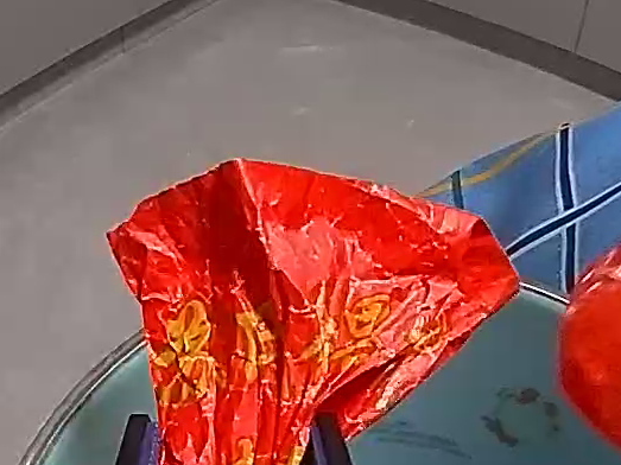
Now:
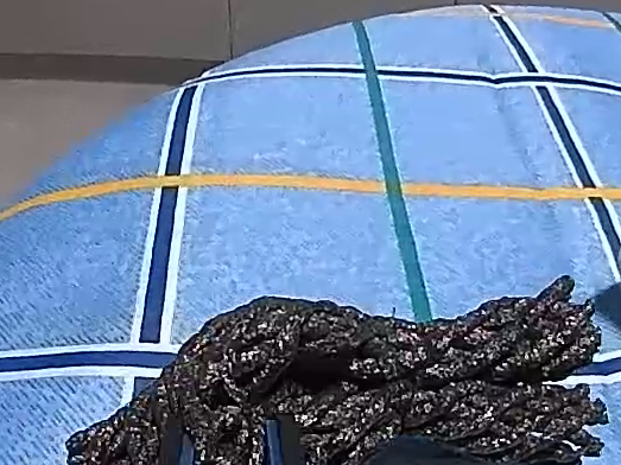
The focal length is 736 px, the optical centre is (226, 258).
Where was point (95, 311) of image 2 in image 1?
out of view
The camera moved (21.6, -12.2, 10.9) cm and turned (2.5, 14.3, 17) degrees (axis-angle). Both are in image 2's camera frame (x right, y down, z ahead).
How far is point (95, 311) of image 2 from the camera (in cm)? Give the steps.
Same point in image 1: out of view, so can't triangulate
Depth by eye ≈ 21.2 cm
